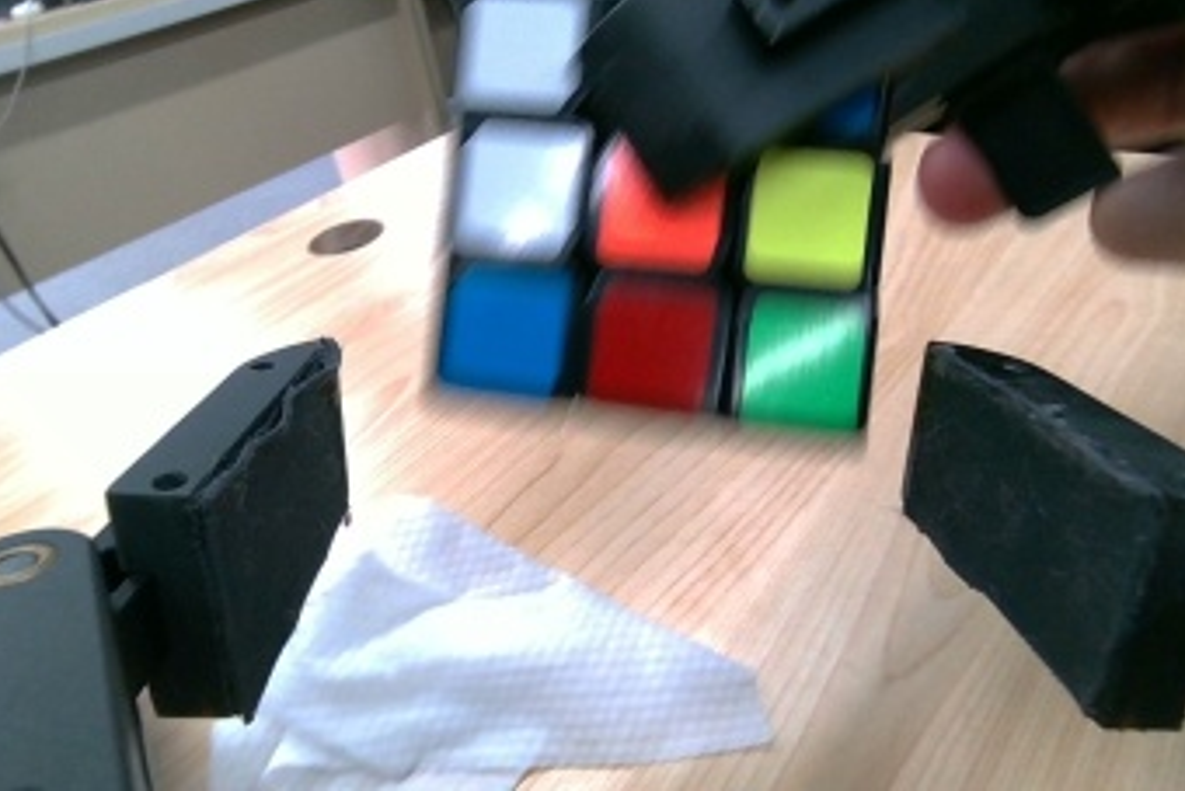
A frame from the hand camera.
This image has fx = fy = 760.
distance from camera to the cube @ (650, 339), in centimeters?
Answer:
10 cm.
